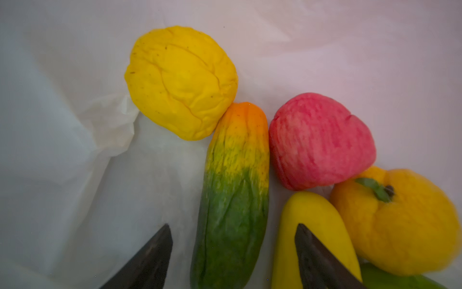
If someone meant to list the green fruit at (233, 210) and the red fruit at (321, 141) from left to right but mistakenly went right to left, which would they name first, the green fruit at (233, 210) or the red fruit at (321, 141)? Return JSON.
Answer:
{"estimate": "the red fruit"}
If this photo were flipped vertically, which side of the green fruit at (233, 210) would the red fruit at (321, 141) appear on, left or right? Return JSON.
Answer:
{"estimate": "right"}
